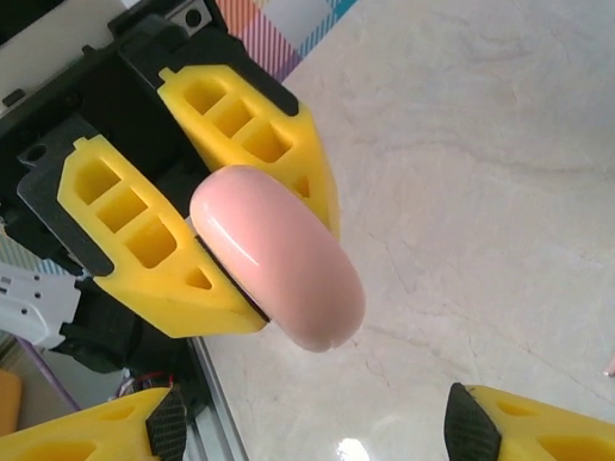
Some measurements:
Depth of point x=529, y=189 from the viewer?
394 mm
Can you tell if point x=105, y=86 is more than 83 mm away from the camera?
yep
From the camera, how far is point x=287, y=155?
119 mm
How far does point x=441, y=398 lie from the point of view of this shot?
357 mm
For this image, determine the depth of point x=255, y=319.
109 mm
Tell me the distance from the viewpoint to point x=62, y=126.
129 mm
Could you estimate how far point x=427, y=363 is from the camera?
377 mm
